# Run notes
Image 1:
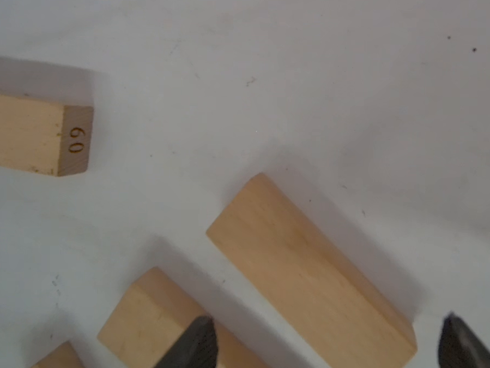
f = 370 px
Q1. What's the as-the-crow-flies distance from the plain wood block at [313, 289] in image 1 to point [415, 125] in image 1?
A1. Approximately 2.5 in.

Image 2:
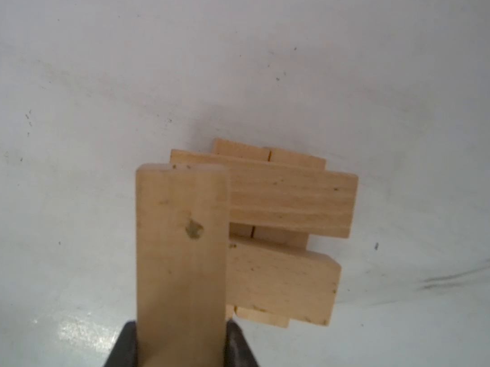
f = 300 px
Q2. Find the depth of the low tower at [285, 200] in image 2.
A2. 5.0 in from the camera.

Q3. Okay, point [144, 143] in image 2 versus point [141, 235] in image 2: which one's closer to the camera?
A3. point [141, 235] in image 2

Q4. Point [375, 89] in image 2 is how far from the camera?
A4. 6.3 in or so.

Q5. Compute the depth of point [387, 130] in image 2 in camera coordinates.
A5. That's 6.4 in.

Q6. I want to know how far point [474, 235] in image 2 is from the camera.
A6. 7.0 in or so.

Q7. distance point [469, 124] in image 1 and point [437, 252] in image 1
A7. Roughly 1.7 in.

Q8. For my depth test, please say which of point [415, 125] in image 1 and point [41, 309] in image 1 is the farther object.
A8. Point [41, 309] in image 1 is deeper.

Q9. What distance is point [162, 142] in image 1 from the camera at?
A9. It's about 5.9 in away.

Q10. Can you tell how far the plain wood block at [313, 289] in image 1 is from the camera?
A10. The depth is 4.9 in.

